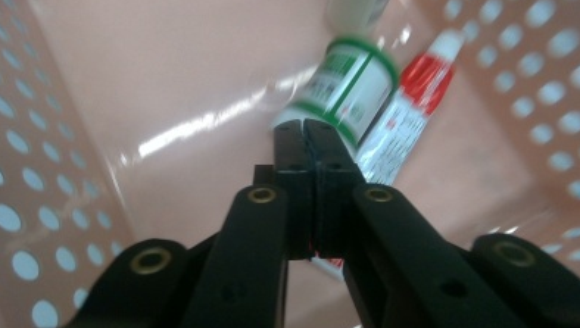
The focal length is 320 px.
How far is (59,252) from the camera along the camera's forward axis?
10.4 centimetres

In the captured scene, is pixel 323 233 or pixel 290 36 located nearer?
pixel 323 233

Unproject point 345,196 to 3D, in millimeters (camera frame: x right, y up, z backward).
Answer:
(15, -9, -86)

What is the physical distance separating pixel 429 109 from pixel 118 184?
0.519ft

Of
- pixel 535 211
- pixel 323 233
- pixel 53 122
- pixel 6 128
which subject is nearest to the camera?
pixel 323 233

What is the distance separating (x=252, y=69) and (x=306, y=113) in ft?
0.19

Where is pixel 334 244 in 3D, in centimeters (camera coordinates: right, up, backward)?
(1.2, -2.2, -8.8)

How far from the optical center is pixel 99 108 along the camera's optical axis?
0.17 m

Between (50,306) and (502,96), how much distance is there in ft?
0.66

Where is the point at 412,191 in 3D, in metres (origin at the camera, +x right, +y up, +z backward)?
(0.063, -0.014, -0.165)

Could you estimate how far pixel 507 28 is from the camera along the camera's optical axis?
0.464 feet

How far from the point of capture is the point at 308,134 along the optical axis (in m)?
0.11

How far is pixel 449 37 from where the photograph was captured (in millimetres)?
162

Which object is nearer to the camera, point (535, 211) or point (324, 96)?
point (324, 96)

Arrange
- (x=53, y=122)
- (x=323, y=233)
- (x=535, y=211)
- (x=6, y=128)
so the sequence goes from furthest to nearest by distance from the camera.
(x=535, y=211) > (x=53, y=122) > (x=6, y=128) > (x=323, y=233)

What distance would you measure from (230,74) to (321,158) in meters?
0.10

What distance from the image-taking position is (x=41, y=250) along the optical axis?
0.10m

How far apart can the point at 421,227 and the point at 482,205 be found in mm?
121

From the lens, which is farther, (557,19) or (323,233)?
(557,19)

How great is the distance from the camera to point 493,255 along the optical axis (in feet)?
0.20

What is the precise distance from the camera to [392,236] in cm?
6.5

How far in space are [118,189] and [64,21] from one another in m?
0.10

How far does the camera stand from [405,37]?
180mm
